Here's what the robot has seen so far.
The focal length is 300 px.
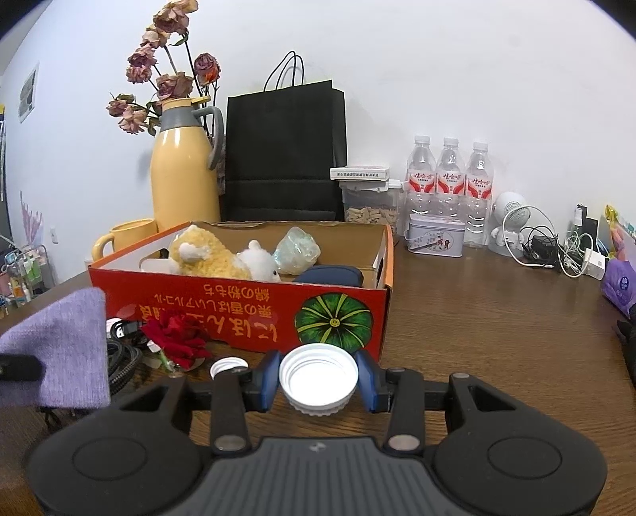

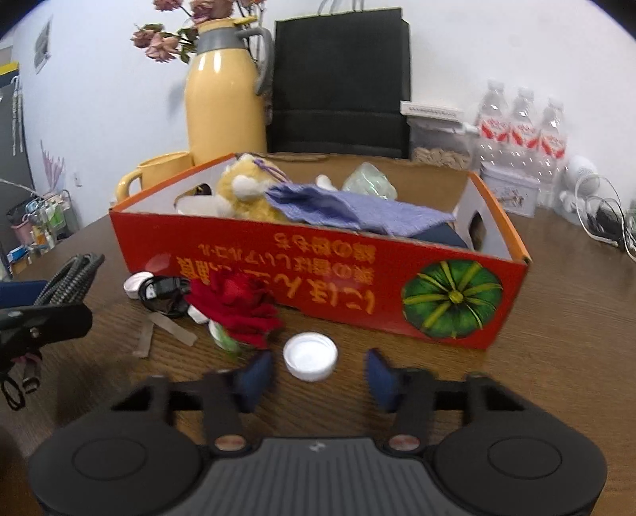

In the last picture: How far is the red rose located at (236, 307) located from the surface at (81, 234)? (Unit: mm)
422
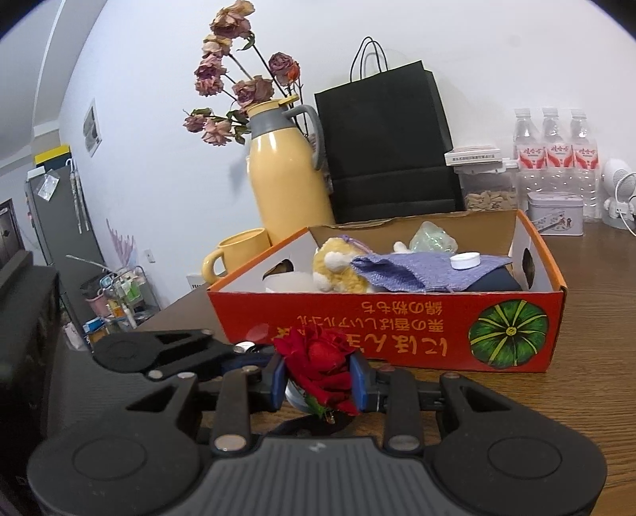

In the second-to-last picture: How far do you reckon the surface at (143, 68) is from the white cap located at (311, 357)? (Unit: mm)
1066
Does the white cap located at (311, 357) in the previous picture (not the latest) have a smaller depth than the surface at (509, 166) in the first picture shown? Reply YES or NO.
YES
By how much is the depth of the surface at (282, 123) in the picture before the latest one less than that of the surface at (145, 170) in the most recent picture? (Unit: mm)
679
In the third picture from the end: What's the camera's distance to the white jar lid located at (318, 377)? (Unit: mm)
131
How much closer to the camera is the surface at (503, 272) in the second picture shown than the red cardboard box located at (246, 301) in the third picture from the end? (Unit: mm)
92
